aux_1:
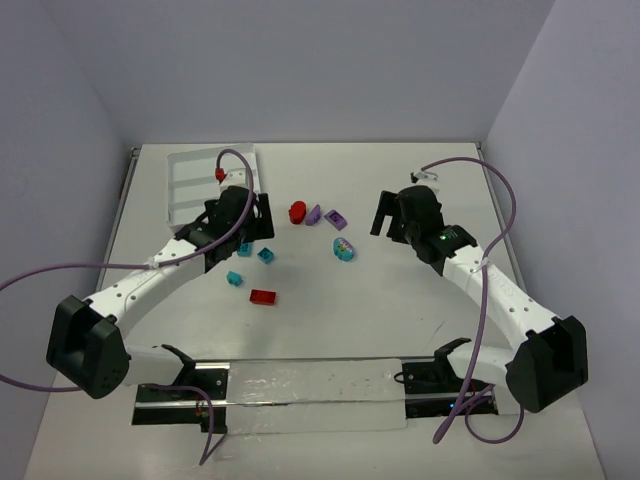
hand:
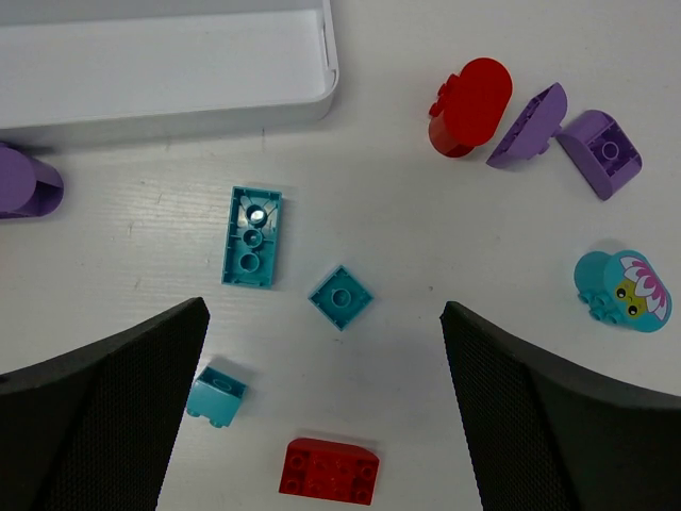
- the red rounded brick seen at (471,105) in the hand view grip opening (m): 0.040
